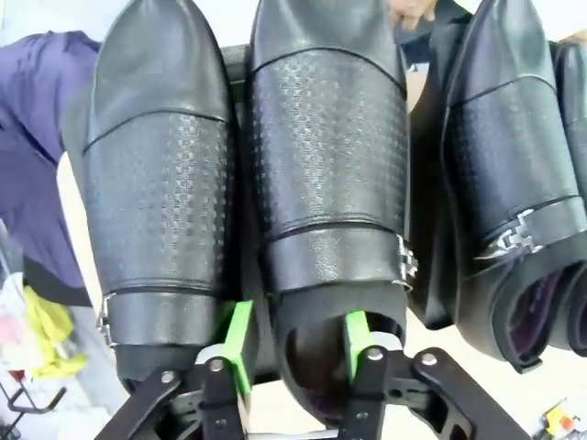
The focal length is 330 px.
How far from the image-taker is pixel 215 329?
0.433 feet

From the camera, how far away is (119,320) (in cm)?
12.9

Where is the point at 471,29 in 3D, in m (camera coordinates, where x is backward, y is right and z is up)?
(-0.156, 0.107, 0.118)

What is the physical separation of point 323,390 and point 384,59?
0.149 meters

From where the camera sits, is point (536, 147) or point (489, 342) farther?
point (489, 342)

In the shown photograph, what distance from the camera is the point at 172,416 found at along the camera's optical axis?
9.0cm

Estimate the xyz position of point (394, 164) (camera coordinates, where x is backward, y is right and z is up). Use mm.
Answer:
(-133, 42, 25)

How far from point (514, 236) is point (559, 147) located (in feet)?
0.205

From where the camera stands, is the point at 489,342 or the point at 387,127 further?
the point at 489,342

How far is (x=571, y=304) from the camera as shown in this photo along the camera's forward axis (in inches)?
7.46

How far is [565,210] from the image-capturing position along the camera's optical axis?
0.144m

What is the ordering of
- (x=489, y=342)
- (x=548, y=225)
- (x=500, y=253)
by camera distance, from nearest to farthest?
(x=548, y=225) < (x=500, y=253) < (x=489, y=342)

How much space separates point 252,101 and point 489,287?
174 millimetres

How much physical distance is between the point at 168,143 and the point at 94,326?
4.685ft

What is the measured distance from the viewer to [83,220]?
28.1cm

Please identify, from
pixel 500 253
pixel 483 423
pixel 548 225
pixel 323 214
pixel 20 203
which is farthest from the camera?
pixel 20 203

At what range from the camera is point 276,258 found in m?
0.128

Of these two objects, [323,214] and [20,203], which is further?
[20,203]

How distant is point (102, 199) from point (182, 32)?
0.085 metres

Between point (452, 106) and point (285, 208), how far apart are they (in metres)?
0.135

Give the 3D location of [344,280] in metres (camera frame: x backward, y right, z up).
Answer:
(-0.118, 0.018, -0.020)

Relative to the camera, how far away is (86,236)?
284 millimetres

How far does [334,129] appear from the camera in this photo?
0.122m
